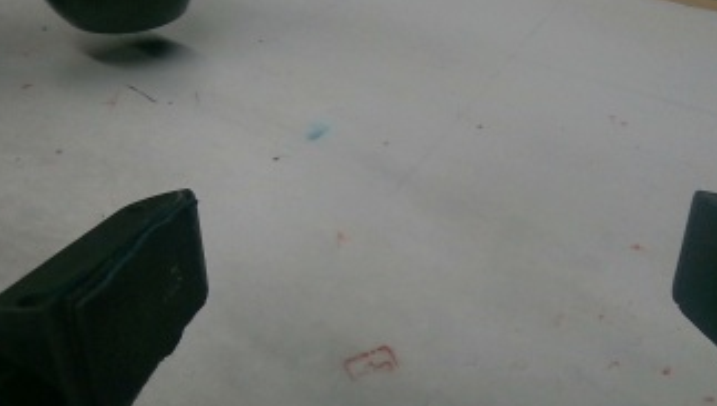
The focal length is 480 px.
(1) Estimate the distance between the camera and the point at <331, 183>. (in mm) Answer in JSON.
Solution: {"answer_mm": 186}
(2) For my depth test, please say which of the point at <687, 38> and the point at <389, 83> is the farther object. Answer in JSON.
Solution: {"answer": "point at <687, 38>"}
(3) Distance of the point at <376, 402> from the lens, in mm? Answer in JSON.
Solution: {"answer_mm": 126}
